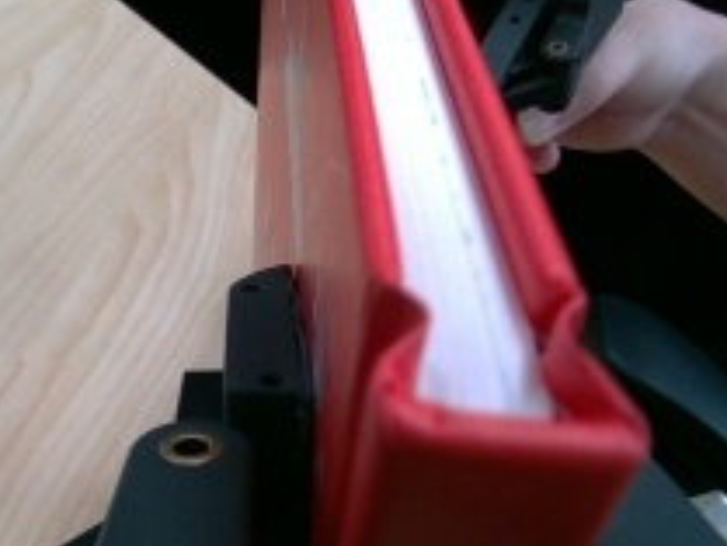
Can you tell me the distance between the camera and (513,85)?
22.1cm

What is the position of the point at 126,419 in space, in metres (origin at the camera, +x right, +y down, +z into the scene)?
(-0.112, 0.069, 0.345)

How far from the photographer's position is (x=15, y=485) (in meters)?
0.287

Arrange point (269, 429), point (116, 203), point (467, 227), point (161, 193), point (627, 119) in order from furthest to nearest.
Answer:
1. point (161, 193)
2. point (116, 203)
3. point (627, 119)
4. point (269, 429)
5. point (467, 227)

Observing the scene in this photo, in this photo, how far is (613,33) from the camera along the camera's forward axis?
307 millimetres

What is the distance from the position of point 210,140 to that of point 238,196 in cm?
5.0

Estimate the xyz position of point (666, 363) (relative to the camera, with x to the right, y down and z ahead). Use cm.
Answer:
(19.7, 6.1, 52.5)

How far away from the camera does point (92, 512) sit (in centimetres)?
30.3

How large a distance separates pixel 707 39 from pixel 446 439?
1.147 ft

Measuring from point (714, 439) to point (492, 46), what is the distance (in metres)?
0.370

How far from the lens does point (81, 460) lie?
315 mm

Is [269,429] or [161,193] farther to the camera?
[161,193]

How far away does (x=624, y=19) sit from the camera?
0.313m

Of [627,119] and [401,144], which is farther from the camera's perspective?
[627,119]

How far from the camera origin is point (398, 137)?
7.0cm

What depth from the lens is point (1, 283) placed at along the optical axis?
0.342 m

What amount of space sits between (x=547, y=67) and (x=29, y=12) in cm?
39.2

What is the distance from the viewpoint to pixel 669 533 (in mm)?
65

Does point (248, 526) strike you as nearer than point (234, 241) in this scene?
Yes

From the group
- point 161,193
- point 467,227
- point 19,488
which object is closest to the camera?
point 467,227

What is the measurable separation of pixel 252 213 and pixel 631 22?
27.6 cm

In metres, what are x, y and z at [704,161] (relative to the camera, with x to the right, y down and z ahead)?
(0.157, -0.051, 0.379)

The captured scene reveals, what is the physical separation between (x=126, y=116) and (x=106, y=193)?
0.264ft
